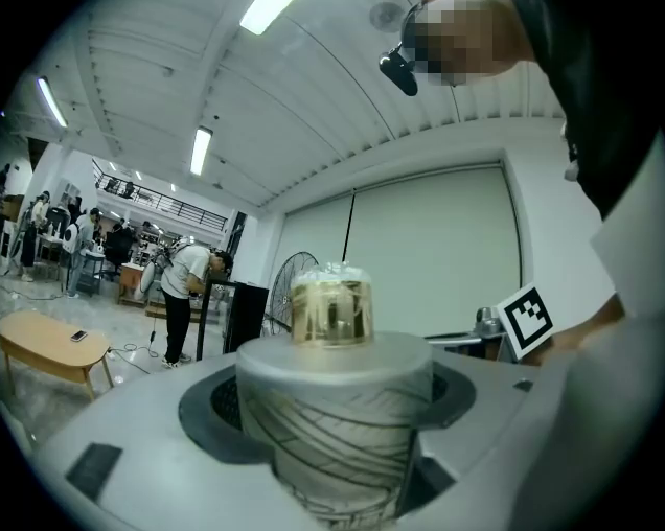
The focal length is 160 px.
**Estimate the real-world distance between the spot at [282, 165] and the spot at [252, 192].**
1.43 m

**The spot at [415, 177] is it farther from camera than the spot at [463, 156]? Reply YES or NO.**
YES

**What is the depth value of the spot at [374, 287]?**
1.68 m

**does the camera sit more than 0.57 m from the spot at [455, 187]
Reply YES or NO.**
YES

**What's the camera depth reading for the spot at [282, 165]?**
2.31 m

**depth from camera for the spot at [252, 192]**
3.28 m

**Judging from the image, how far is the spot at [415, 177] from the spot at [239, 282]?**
2.34 m

